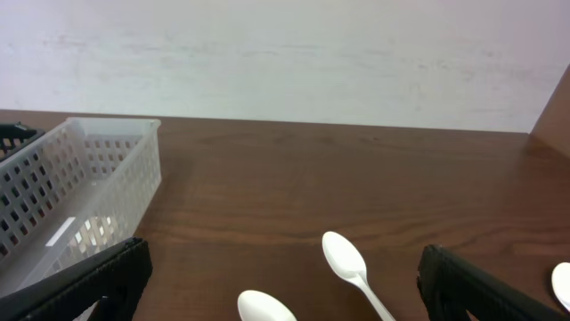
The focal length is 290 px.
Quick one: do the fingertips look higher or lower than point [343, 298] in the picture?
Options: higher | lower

higher

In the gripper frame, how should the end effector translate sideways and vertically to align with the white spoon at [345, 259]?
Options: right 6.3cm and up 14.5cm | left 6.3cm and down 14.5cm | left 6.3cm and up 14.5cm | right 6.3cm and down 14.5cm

right 6.3cm and down 14.5cm

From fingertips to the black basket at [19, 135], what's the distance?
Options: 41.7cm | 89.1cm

41.7cm

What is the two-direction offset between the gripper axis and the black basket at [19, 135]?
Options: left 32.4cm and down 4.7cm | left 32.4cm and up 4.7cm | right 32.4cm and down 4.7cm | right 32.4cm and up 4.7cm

left 32.4cm and down 4.7cm

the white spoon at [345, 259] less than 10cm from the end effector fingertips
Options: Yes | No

No

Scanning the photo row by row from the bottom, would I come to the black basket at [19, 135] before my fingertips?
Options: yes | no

no

